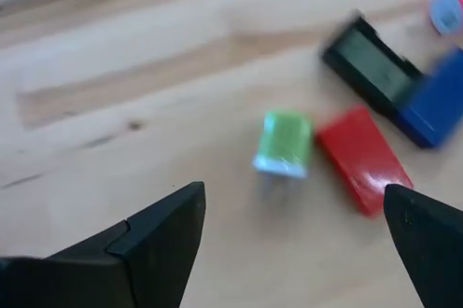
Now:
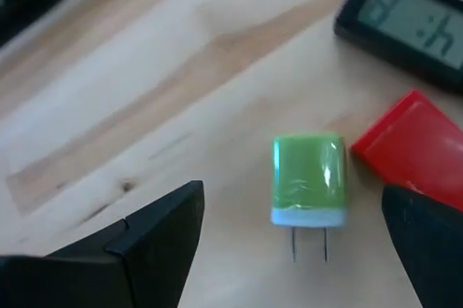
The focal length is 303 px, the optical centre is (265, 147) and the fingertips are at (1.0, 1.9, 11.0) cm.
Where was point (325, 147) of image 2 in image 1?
[303, 126]
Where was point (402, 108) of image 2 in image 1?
[353, 116]
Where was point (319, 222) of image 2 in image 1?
[293, 174]
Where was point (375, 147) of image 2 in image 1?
[332, 136]
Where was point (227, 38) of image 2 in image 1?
[241, 35]
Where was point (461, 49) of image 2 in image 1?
[392, 89]
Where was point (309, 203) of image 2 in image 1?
[288, 160]
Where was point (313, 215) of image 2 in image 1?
[289, 168]
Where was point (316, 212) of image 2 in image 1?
[291, 166]
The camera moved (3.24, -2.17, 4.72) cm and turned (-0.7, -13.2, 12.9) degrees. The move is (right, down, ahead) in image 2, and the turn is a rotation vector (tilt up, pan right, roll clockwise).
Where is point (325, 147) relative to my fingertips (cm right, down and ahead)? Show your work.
Same point in image 1: (303, 126)
Lens distortion: small
Without the rotation = (303, 126) rotated by (0.7, 13.2, -12.9) degrees = (370, 104)
Disparity in x = 370 - 325 = 45 px
Pixels from centre = 370 - 265 = 105 px
Depth = (focal length * move right - pixels from centre * move ahead) / disparity = (303 * 3.24 - 105 * 4.72) / 45 = (981.72 - 495.6) / 45 = 486.12 / 45 = 10.8 cm
Right of the camera = (x - centre x) * depth / focal length = (325 - 265) * 10.8 / 303 = 2.1 cm
Down from the camera = (y - centre y) * depth / focal length = (147 - 147) * 10.8 / 303 = 0.0 cm
Offset = (right, down, depth) - fingertips = (2.1, 0.0, 10.8) - (1.0, 1.9, 11.0) = (1.1, -1.9, -0.2) cm
Would closing now pinch that exact spot? no
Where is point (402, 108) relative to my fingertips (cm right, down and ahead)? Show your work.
Same point in image 1: (353, 116)
Lens distortion: small
Without the rotation = (353, 116) rotated by (0.7, 13.2, -12.9) degrees = (424, 80)
Disparity in y = 80 - 108 = -28 px
Pixels from centre = 80 - 147 = -67 px
Depth = (focal length * move down - pixels from centre * move ahead) / disparity = (303 * (-2.17) - (-67) * 4.72) / (-28) = (-657.51 - (-316.24)) / (-28) = -341.27 / (-28) = 12.2 cm
Right of the camera = (x - centre x) * depth / focal length = (402 - 265) * 12.2 / 303 = 5.5 cm
Down from the camera = (y - centre y) * depth / focal length = (108 - 147) * 12.2 / 303 = -1.6 cm
Offset = (right, down, depth) - fingertips = (5.5, -1.6, 12.2) - (1.0, 1.9, 11.0) = (4.5, -3.5, 1.2) cm
Would closing now pinch that exact spot? no
